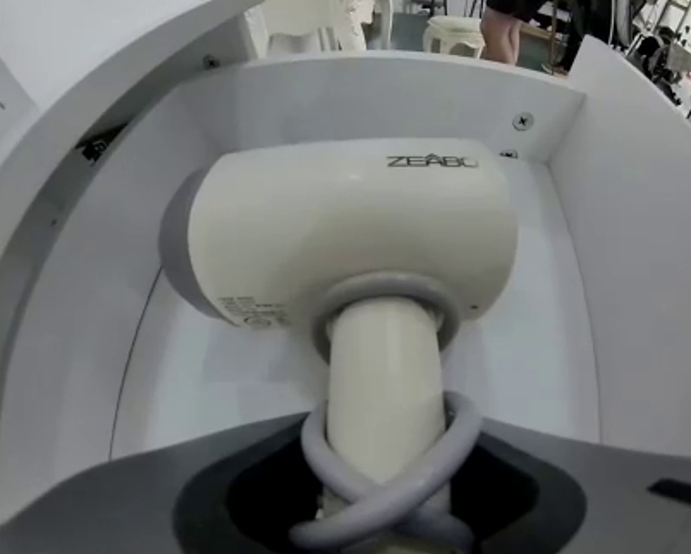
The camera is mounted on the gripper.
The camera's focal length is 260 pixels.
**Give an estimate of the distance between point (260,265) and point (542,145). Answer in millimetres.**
203 mm

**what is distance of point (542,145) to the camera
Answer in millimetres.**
147 mm

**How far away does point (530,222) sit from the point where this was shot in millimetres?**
139 mm

